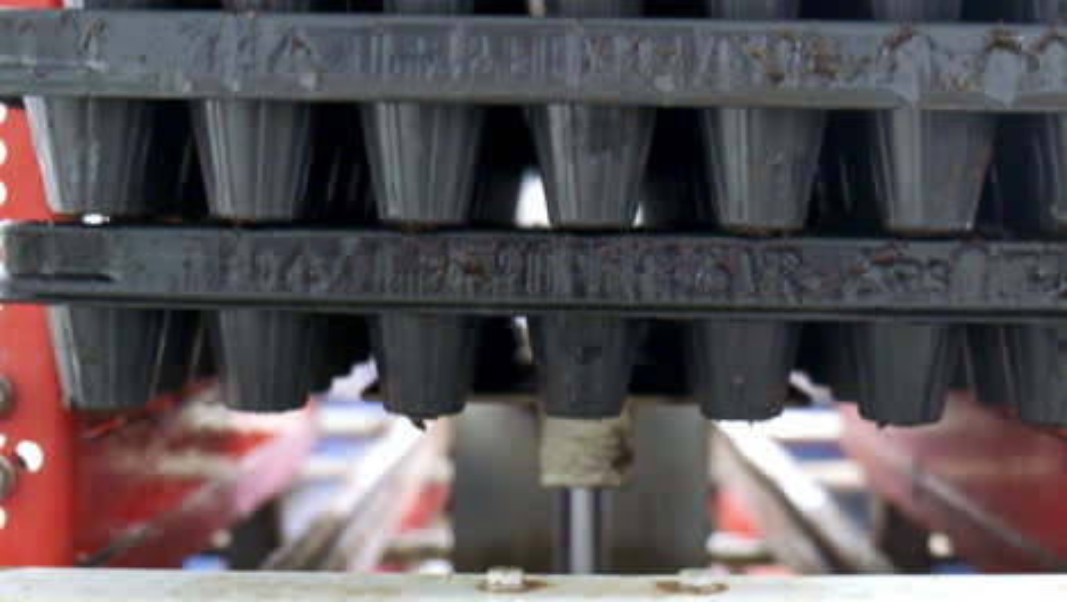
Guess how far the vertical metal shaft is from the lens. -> 51.9 cm
